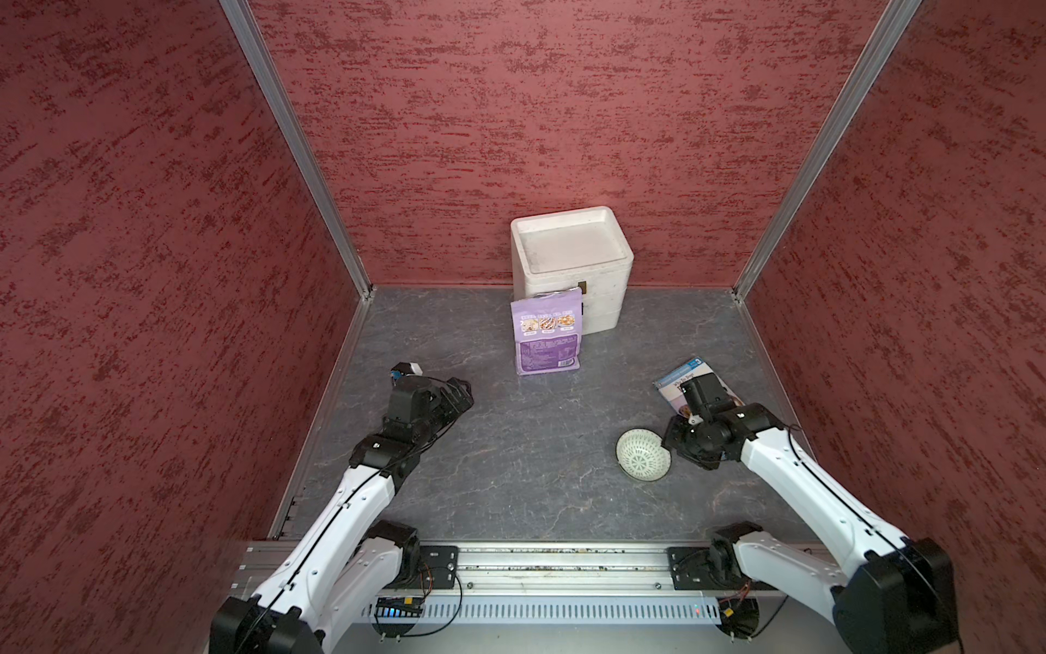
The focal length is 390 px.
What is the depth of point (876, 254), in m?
0.779
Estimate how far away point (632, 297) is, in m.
1.213
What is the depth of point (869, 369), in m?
0.798
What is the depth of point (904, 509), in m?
0.722
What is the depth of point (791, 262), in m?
1.041
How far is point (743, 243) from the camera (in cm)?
113.9
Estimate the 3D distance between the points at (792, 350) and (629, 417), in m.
0.478
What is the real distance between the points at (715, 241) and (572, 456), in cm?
72.8
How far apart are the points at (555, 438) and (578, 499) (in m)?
0.142
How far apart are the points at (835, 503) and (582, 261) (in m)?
0.658
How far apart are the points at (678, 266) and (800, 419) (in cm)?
52.1
